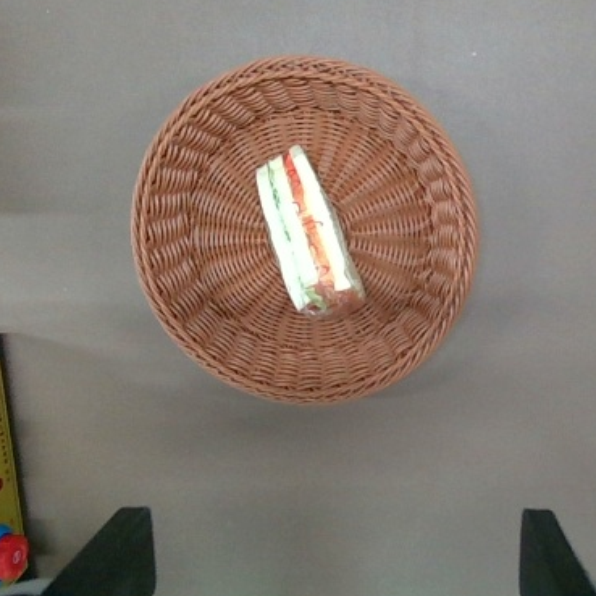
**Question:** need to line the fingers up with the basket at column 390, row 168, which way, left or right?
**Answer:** right

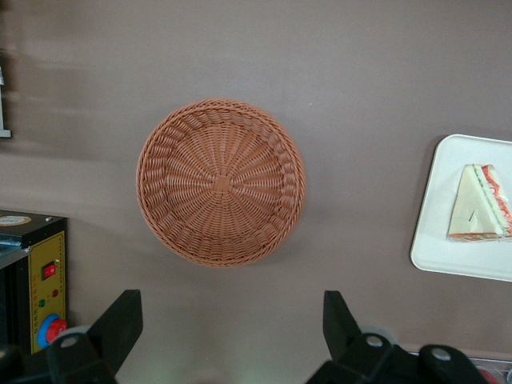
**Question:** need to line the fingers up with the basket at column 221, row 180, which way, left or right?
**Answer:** left

